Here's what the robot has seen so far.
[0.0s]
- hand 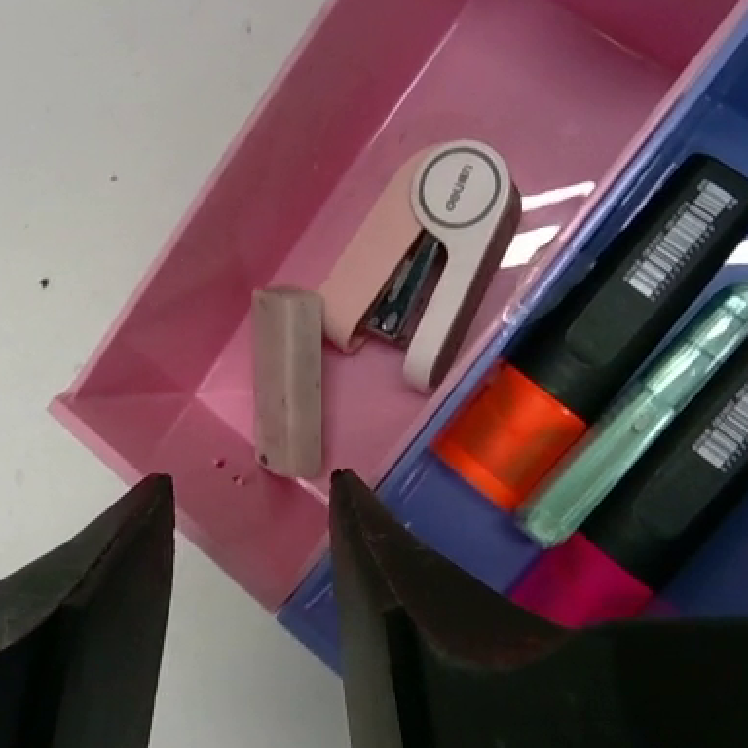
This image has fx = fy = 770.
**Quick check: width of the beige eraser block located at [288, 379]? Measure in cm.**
2.0 cm.

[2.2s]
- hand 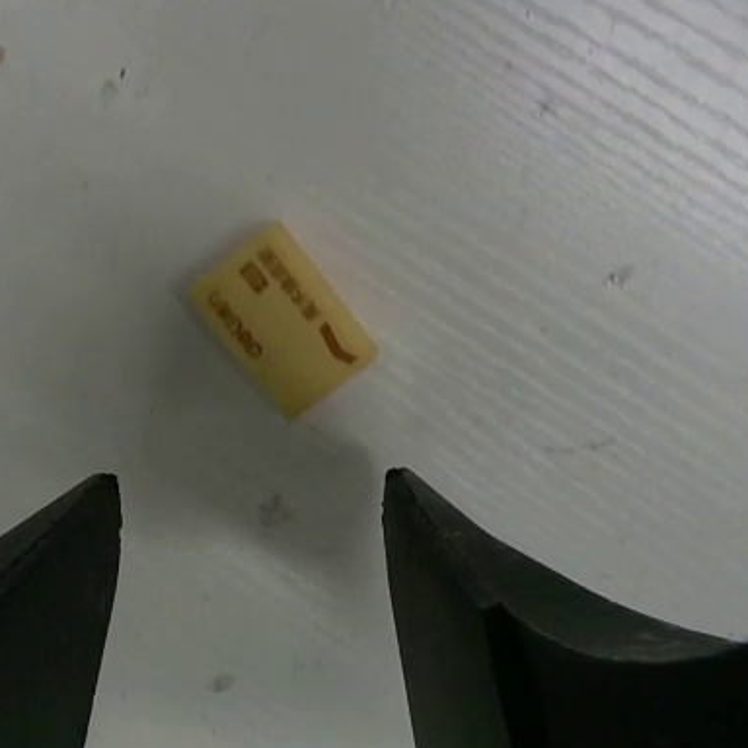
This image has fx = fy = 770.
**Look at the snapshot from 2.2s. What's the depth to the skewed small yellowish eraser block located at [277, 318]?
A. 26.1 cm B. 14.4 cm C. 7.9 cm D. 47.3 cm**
B.

